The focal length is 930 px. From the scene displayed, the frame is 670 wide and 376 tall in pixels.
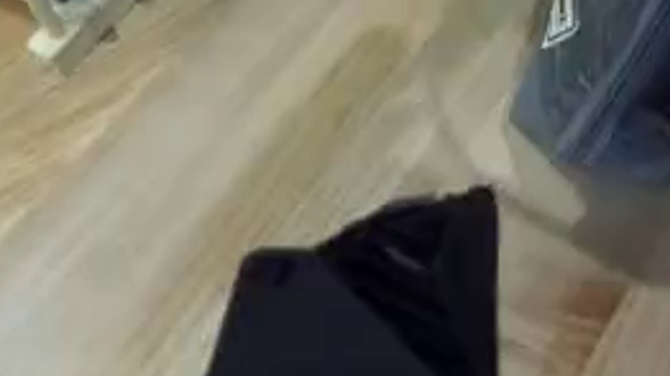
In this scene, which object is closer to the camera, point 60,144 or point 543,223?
point 543,223

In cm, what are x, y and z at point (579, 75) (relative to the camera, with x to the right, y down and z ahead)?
(9.6, -4.4, 35.6)

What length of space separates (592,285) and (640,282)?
0.067ft

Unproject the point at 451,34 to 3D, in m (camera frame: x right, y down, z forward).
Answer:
(0.055, -0.072, 0.435)

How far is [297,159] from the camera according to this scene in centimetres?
41.4

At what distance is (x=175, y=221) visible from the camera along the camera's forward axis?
407mm

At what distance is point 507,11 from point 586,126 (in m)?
0.10

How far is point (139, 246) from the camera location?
1.322 ft

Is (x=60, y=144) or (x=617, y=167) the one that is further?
(x=60, y=144)

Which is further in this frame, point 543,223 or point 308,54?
point 308,54

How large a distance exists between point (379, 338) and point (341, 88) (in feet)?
1.00

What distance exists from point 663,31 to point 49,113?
26.7cm

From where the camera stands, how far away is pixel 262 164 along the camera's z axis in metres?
0.41

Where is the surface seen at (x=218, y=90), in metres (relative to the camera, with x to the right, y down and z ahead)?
(-0.051, -0.044, 0.433)

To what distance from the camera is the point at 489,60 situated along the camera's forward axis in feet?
1.40

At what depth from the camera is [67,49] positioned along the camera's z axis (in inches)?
17.15

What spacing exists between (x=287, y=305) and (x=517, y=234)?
26.1 centimetres

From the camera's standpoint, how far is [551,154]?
1.315 ft

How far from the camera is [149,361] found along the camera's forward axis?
381 millimetres

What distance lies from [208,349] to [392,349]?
0.26 metres

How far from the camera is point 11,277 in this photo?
1.322ft
